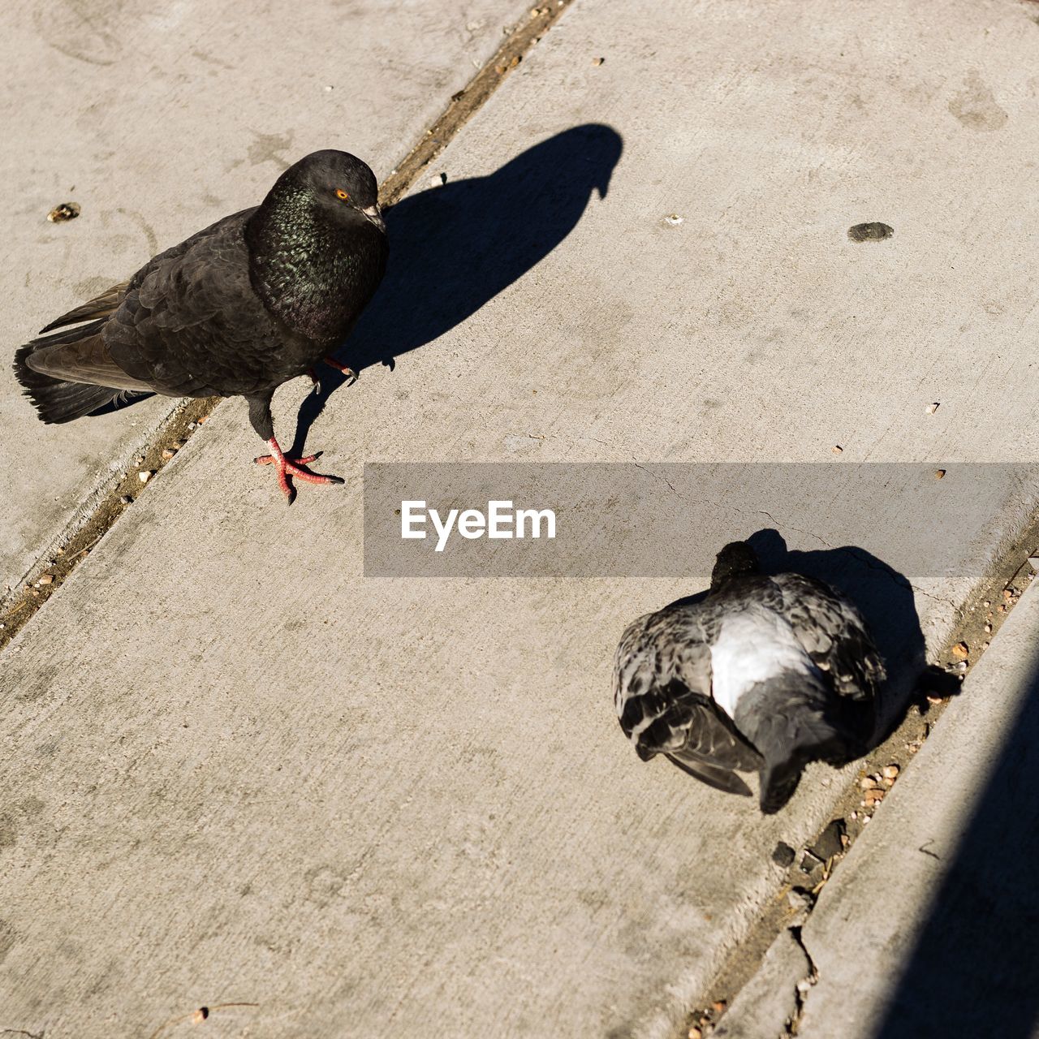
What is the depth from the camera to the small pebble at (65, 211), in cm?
505.9
